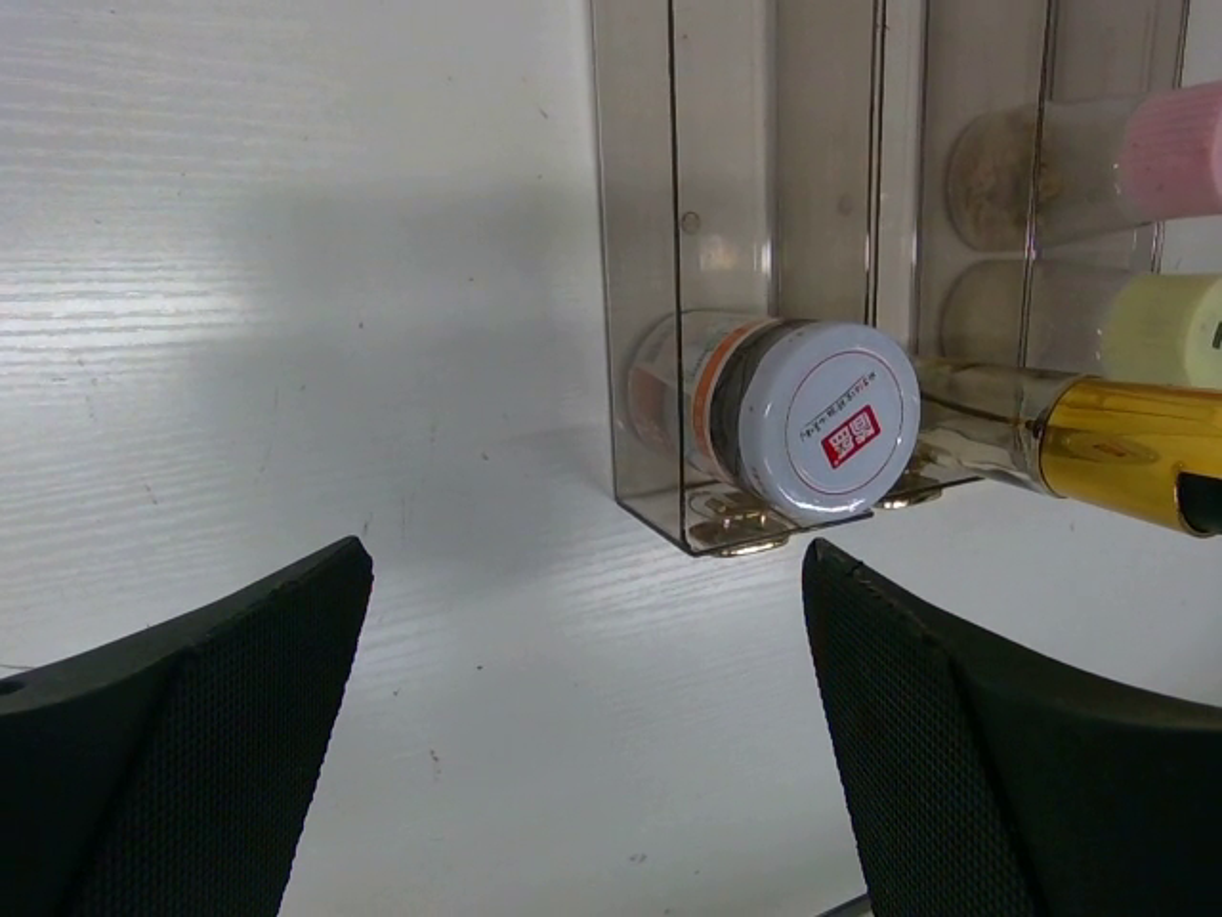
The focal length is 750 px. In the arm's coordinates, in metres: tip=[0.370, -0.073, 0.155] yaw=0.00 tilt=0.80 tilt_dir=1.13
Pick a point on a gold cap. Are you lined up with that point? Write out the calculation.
Gold cap: at (1117, 447)
Going straight down, the gripper lands at: (442, 448)
Offset right in the image ≈ 0.172 m
Offset up in the image ≈ 0.010 m
Image right, in the arm's axes = (cos(yaw), sin(yaw)) = (cos(0.00), sin(0.00)) = (1.000, 0.000)
Image up, in the arm's axes = (-sin(yaw), cos(yaw)) = (0.000, 1.000)
Move = offset right · image right + offset up · image up = 0.172 · (1.000, 0.000) + 0.010 · (0.000, 1.000) = (0.172, 0.010) m
Goal = tip + move = (0.370, -0.073) + (0.172, 0.010) = (0.542, -0.063) m
Distance to move = √(0.172² + 0.010²) = 0.172 m
Lined up (within 0.02 m)? 0.172 ≥ 0.02, so no
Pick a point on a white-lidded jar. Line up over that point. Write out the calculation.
White-lidded jar: at (795, 411)
Going straight down, the gripper lands at: (442, 448)
Offset right in the image ≈ 0.085 m
Offset up in the image ≈ 0.020 m
Image right, in the arm's axes = (cos(yaw), sin(yaw)) = (cos(0.00), sin(0.00)) = (1.000, 0.000)
Image up, in the arm's axes = (-sin(yaw), cos(yaw)) = (0.000, 1.000)
Move = offset right · image right + offset up · image up = 0.085 · (1.000, 0.000) + 0.020 · (0.000, 1.000) = (0.085, 0.020) m
Goal = tip + move = (0.370, -0.073) + (0.085, 0.020) = (0.455, -0.053) m
Distance to move = √(0.085² + 0.020²) = 0.087 m
Lined up to begin with (within 0.02 m)? 0.087 ≥ 0.02, so no
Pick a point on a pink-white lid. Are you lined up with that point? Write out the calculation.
Pink-white lid: at (1173, 138)
Going straight down, the gripper lands at: (442, 448)
Offset right in the image ≈ 0.241 m
Offset up in the image ≈ 0.111 m
Image right, in the arm's axes = (cos(yaw), sin(yaw)) = (cos(0.00), sin(0.00)) = (1.000, 0.000)
Image up, in the arm's axes = (-sin(yaw), cos(yaw)) = (0.000, 1.000)
Move = offset right · image right + offset up · image up = 0.241 · (1.000, 0.000) + 0.111 · (0.000, 1.000) = (0.241, 0.111) m
Goal = tip + move = (0.370, -0.073) + (0.241, 0.111) = (0.611, 0.038) m
Distance to move = √(0.241² + 0.111²) = 0.265 m
Lined up (within 0.02 m)? 0.265 ≥ 0.02, so no
